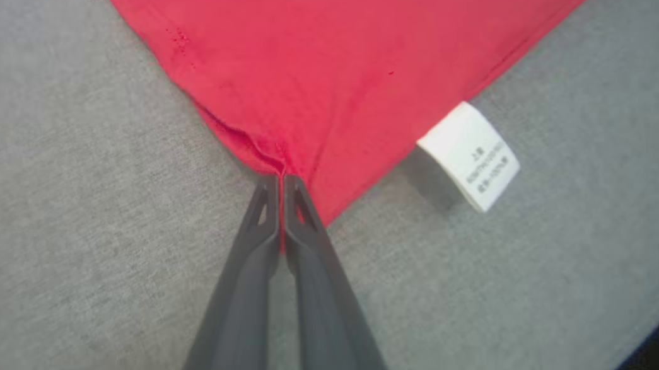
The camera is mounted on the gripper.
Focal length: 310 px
how far away is the white care label from the camera in this shot
1: 4.9cm
2: 20.2cm
3: 40.8cm
4: 10.0cm
4

The white care label width?
1: 1.9cm
2: 3.0cm
2

